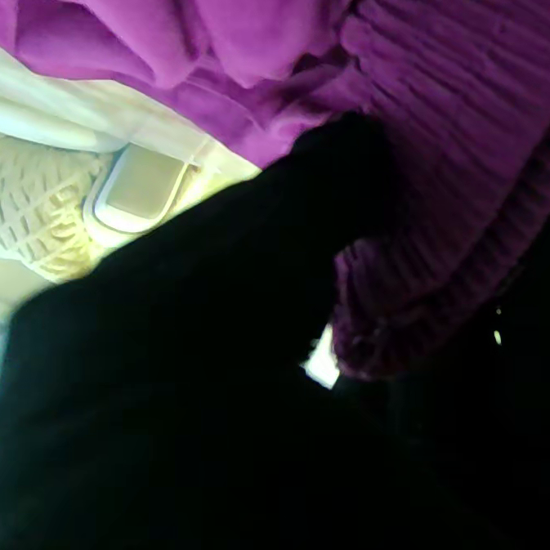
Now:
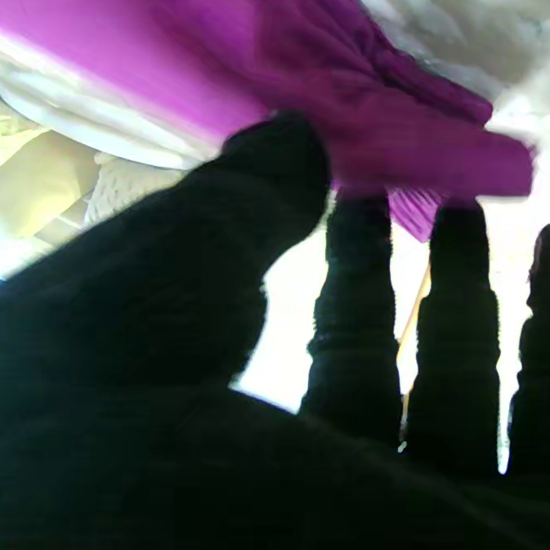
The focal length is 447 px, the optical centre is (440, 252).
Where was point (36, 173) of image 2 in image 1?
out of view
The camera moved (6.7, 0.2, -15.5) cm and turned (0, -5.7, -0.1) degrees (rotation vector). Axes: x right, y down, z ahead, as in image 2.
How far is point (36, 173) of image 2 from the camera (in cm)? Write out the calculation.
Same point in image 1: out of view, so can't triangulate
Estimated depth ≈ 74.4 cm
